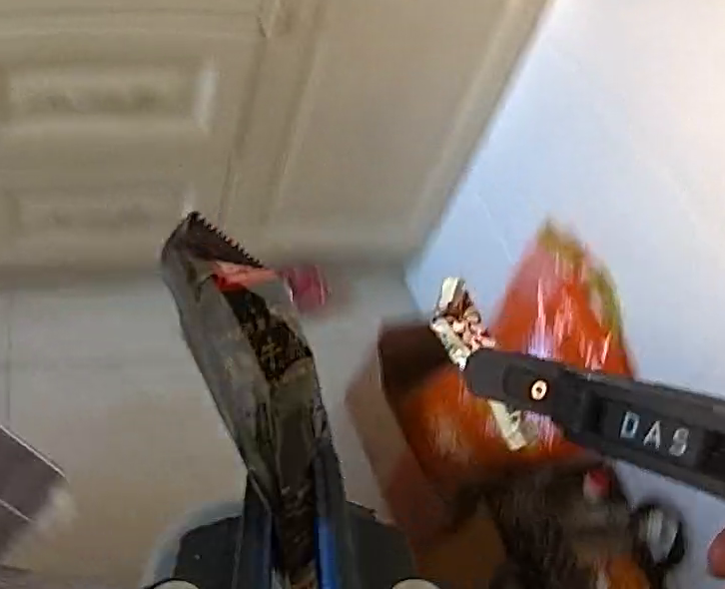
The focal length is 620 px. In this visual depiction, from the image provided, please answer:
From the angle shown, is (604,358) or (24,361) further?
(24,361)

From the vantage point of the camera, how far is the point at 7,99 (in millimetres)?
685

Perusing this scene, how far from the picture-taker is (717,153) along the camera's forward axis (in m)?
0.619

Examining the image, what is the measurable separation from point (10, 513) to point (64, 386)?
0.640 m

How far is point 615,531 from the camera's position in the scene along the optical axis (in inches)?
28.00

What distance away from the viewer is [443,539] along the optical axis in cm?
80.1

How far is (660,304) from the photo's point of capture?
0.717 meters

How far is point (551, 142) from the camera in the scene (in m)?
0.879

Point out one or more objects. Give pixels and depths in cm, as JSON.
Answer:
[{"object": "packet", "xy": [467, 329], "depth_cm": 23.5}, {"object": "dark snack wrapper", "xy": [258, 384], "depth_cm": 10.3}]

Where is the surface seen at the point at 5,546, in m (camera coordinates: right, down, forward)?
(-0.222, 0.160, 0.317)

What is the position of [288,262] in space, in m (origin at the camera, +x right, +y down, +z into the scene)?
(-0.137, -0.061, 1.136)

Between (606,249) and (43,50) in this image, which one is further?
(606,249)

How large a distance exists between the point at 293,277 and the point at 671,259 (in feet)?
2.265

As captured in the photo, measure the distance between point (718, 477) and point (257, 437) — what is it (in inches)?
4.20

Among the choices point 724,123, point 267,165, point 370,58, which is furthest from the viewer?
point 267,165

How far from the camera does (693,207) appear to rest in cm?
65.9

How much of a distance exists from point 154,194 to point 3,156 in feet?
0.802

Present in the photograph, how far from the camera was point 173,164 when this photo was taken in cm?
87.4
